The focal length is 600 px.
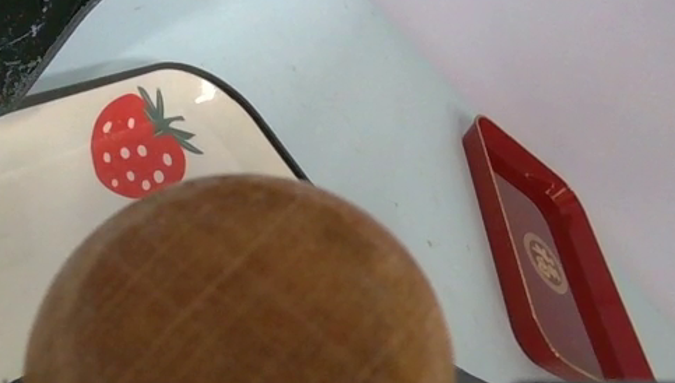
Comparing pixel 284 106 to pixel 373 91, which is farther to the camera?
pixel 373 91

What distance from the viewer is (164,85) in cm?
27.3

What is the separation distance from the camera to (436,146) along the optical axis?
49.8 centimetres

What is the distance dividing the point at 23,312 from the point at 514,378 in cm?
30.4

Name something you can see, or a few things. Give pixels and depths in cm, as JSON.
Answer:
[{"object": "rolling pin", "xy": [239, 357], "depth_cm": 5.9}]

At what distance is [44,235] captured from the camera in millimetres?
197

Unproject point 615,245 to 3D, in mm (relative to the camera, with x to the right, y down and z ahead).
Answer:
(285, 56, 666)

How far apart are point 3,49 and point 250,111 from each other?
16.1 centimetres

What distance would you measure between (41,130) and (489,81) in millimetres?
471

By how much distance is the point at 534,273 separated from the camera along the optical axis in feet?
1.632

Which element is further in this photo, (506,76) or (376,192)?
(506,76)

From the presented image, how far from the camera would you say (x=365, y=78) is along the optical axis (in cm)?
47.1

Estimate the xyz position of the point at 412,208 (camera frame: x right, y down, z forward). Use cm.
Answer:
(4.9, 1.2, 41.1)

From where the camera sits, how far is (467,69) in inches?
23.65

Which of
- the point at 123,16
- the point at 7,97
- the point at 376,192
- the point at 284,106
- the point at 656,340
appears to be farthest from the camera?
the point at 656,340

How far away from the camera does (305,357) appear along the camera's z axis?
0.060 m

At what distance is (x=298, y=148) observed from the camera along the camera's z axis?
1.151ft

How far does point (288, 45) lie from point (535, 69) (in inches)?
10.95
